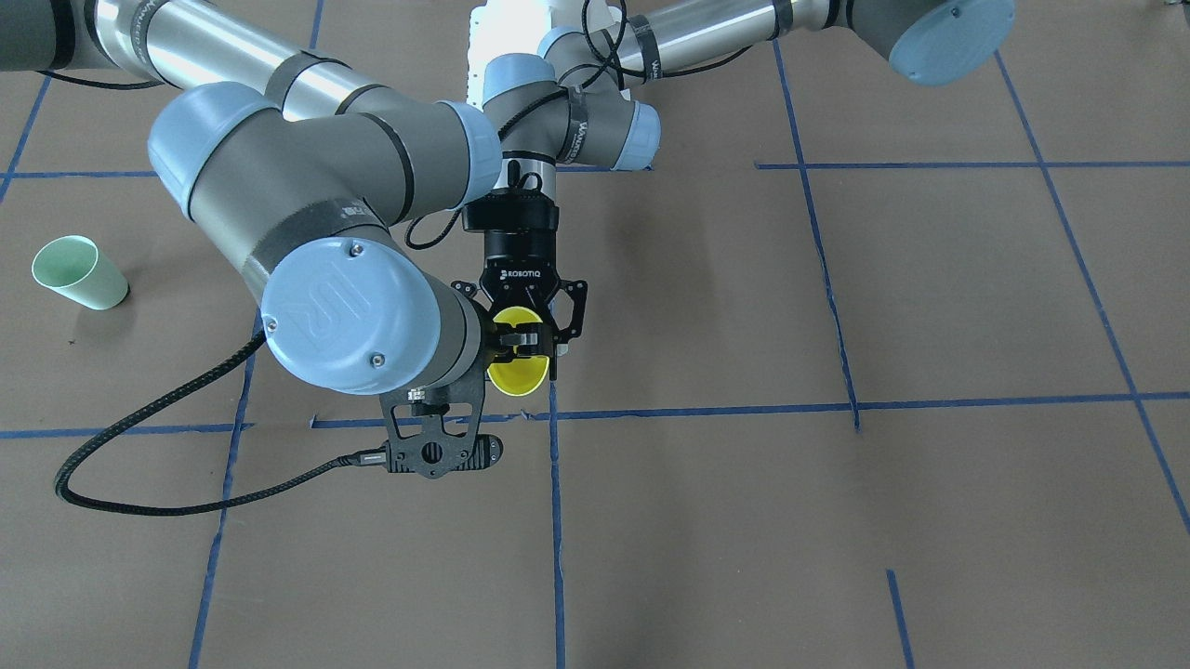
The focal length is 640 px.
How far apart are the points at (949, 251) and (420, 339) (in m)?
0.902
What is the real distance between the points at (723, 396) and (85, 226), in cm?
93.5
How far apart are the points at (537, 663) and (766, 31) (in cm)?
79.4
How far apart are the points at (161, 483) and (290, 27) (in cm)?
76.7
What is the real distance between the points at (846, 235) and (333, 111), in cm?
76.6
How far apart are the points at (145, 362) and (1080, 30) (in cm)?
163.9
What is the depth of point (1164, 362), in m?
0.908
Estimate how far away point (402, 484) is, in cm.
78.8
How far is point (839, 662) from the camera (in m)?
0.728
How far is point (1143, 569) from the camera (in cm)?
78.5
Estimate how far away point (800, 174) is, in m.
1.014
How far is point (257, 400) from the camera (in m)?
0.821
